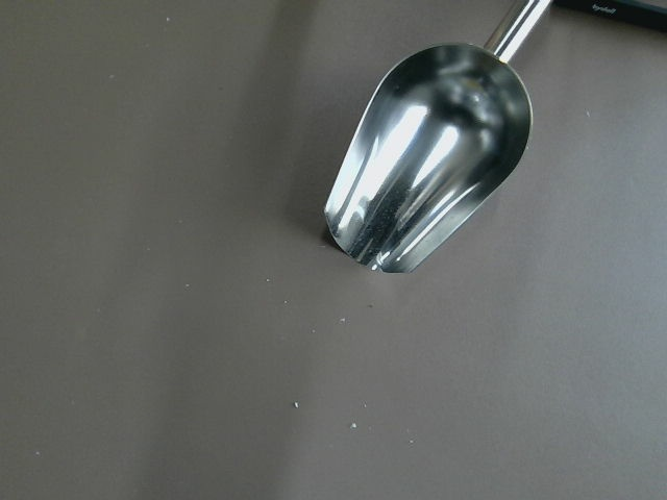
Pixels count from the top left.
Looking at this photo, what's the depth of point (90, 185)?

roughly 33.3 cm

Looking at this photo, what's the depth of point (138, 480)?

roughly 31.3 cm

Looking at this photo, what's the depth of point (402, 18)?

roughly 34.1 cm

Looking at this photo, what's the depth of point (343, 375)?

roughly 31.7 cm

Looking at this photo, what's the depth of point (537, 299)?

roughly 32.0 cm

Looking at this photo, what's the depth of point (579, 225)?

roughly 32.4 cm

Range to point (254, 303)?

roughly 32.3 cm

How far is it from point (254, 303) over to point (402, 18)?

roughly 22.5 cm

